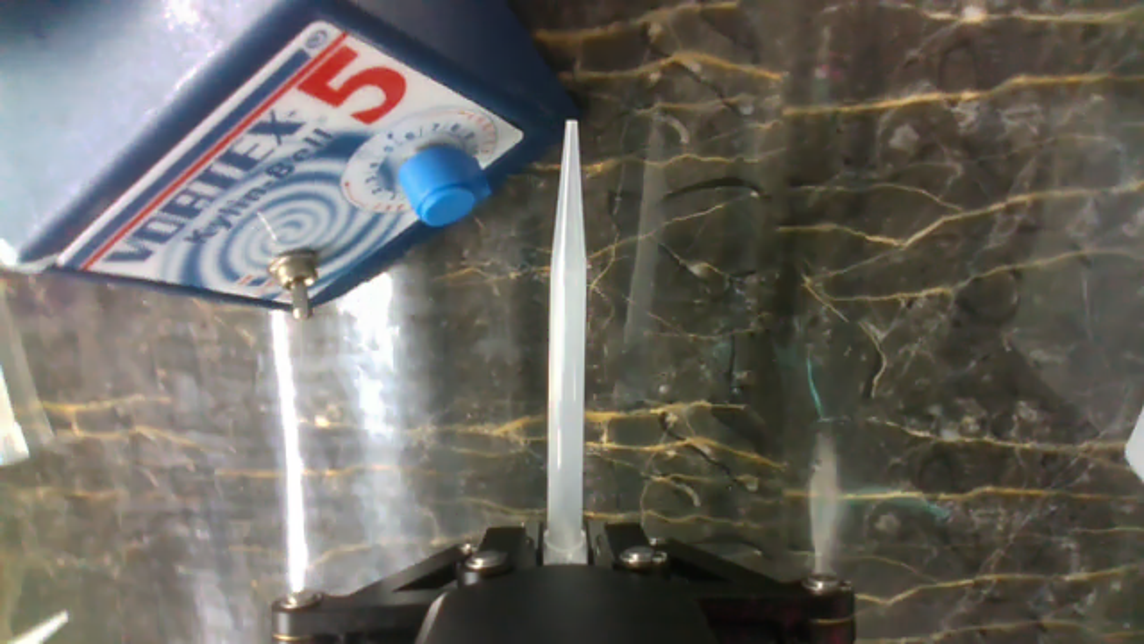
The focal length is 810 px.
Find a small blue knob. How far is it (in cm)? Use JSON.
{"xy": [442, 179], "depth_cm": 22.9}
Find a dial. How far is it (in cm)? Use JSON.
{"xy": [458, 127], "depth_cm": 23.4}
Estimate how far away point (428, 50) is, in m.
0.201
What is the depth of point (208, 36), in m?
0.171
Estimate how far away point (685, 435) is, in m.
0.324
